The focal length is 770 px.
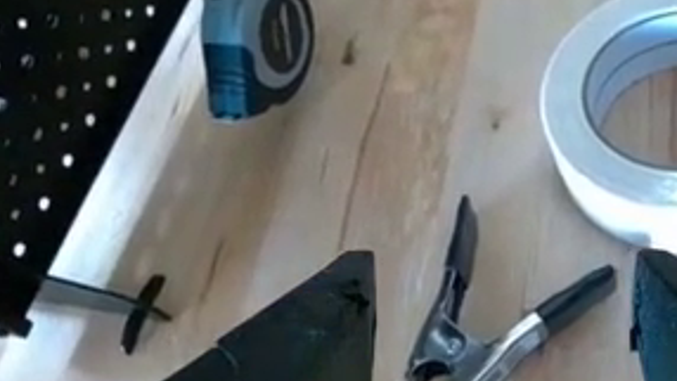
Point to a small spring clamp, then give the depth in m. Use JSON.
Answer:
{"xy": [486, 349], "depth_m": 0.288}

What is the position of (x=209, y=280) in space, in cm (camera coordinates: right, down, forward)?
(-6.0, 4.3, 38.3)

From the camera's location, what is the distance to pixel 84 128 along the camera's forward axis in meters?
0.42

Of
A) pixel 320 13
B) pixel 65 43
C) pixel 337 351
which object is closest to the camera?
pixel 337 351

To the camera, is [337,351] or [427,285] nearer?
[337,351]

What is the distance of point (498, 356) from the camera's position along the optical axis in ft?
0.94

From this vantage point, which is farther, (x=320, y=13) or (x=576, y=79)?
(x=320, y=13)

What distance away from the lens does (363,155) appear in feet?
1.26

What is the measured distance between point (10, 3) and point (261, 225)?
15.4 cm

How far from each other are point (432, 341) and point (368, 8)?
21.8 centimetres

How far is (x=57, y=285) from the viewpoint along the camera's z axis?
0.39 m

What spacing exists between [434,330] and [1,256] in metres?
0.21

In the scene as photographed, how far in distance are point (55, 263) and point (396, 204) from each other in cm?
19.1

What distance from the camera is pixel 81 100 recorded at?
417mm

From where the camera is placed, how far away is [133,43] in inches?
17.38

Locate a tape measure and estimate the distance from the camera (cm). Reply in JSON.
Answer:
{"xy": [259, 41], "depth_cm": 36.2}

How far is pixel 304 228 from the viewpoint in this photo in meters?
0.38

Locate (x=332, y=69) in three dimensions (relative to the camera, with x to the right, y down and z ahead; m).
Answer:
(-0.002, -0.067, 0.424)

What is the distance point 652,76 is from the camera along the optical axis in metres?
0.34
